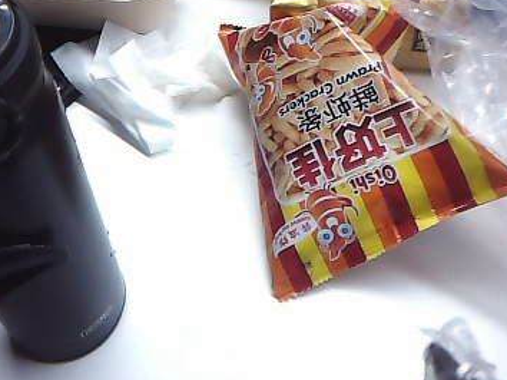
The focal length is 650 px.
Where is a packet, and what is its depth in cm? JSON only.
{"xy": [363, 164], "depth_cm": 35.9}
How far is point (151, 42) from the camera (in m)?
0.500
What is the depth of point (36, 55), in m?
0.216
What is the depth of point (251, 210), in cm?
40.3
